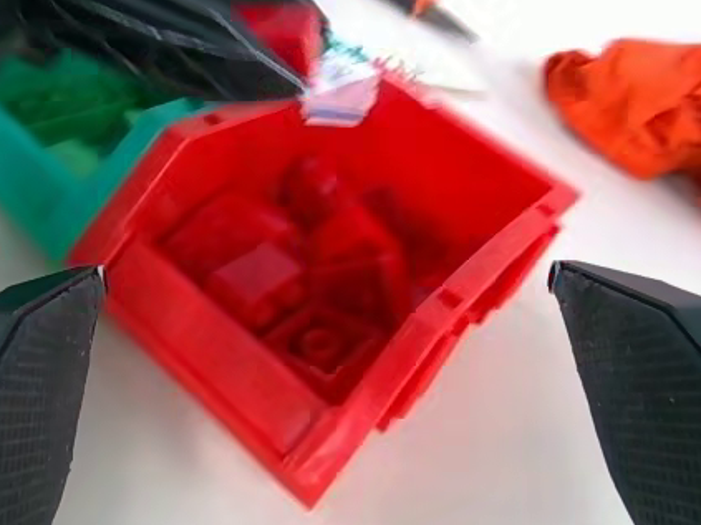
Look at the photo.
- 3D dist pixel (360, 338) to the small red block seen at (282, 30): 4.6 inches
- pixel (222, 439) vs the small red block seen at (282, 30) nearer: The small red block seen at (282, 30)
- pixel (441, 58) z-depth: 21.7 inches
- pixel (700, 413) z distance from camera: 2.8 inches
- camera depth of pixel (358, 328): 9.7 inches
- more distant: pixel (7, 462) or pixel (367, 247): Pixel (367, 247)
